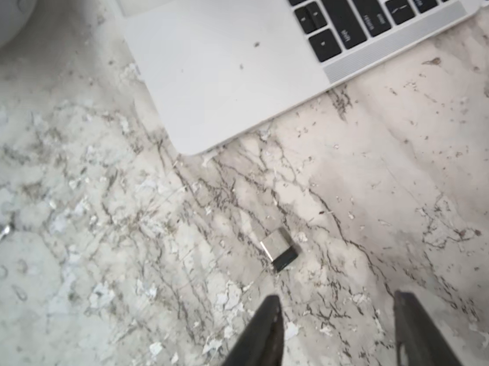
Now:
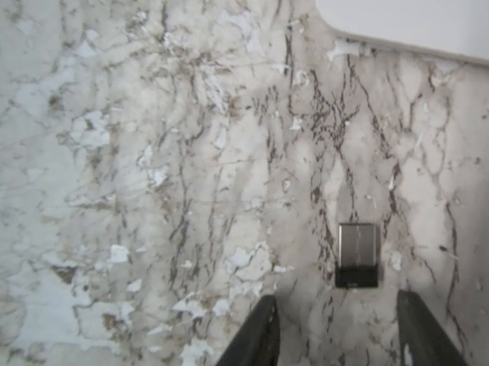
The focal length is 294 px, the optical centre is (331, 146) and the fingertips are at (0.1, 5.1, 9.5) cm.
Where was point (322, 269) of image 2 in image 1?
[268, 270]
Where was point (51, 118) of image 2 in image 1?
[75, 306]
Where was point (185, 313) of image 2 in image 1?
[211, 350]
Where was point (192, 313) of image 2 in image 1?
[215, 347]
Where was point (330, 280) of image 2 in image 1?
[275, 273]
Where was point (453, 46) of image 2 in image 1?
[256, 120]
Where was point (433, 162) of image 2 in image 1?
[288, 175]
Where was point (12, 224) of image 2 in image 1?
out of view
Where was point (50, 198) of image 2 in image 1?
[100, 348]
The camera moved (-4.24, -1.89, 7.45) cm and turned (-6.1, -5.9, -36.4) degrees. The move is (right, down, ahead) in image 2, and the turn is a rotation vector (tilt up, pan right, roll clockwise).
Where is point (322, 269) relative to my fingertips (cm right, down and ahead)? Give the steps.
Same point in image 1: (268, 270)
Lens distortion: small
Corrected for the turn = (268, 270) rotated by (6.1, 5.9, 36.4) degrees = (250, 185)
Shift in y = 185 - 269 = -84 px
Pixels from centre = 185 - 146 = 39 px
Depth = (focal length × move down - pixels from centre × move ahead) / shift = (294 × (-1.89) - 39 × 7.45) / (-84) = (-555.66 - 290.55) / (-84) = -846.21 / (-84) = 10.1 cm
Right of the camera ≈ -0.3 cm
Down from the camera ≈ 3.9 cm
From the fingertips = (right, down, depth) - fingertips = (-0.3, 3.9, 10.1) - (0.1, 5.1, 9.5) = (-0.4, -1.2, 0.6) cm
If I closed now, would that point be between the fingertips? maybe
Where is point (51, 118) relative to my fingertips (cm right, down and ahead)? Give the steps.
Same point in image 1: (75, 306)
Lens distortion: small, but non-square pixels can throw off triangulation
Depth ≈ 9.3 cm
Right of the camera = (x - centre x) × depth / focal length = (51 - 331) × 9.3 / 294 = -8.9 cm
Down from the camera = (y - centre y) × depth / focal length = (118 - 146) × 9.3 / 294 = -0.9 cm
From the fingertips = (right, down, depth) - fingertips = (-8.9, -0.9, 9.3) - (0.1, 5.1, 9.5) = (-9.0, -6.0, -0.2) cm
If I closed now, would that point be between the fingertips? no
